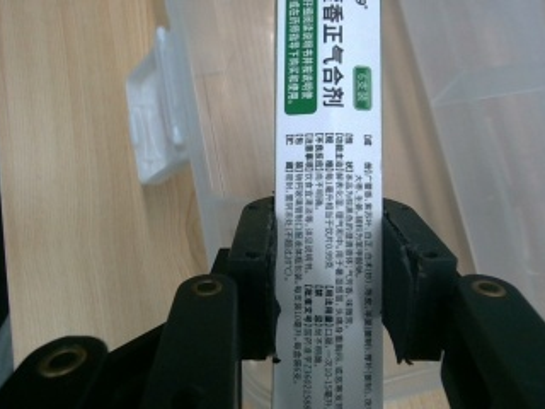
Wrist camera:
Prompt: Give the depth of the spot at x=349, y=167 relative to the camera.
(1) 4 inches (2) 3 inches (3) 2 inches
Response: 1

Prompt: closer to camera: the spot at x=464, y=299 or the spot at x=441, y=236?
(1) the spot at x=464, y=299 (2) the spot at x=441, y=236
Response: 1

Prompt: If you measured straight from the spot at x=349, y=167 to the spot at x=363, y=282 with a ruler, what would you get (inches)? A rough figure will do.
Response: 1 inch

Prompt: How far from the spot at x=280, y=333 is the spot at x=77, y=201?
(1) 9 inches (2) 17 inches (3) 5 inches
Response: 1

